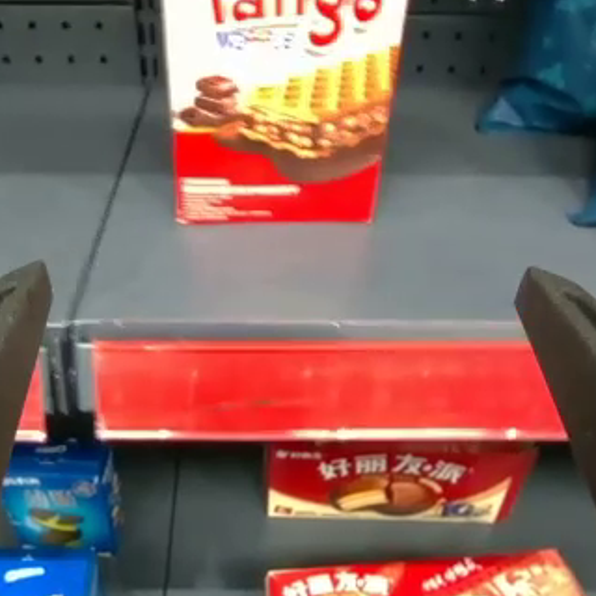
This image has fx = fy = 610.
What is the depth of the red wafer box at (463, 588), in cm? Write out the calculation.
Real size: about 26.0 cm
Edges: (267, 588), (580, 588)
Size in pixels = 580 - 267 = 313 px
Distance = focal length * real size / size in pixels = 610 * 26.0 / 313 = 50.7 cm
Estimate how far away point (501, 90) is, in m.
0.449
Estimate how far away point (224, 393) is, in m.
0.261
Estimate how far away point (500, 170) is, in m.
0.388
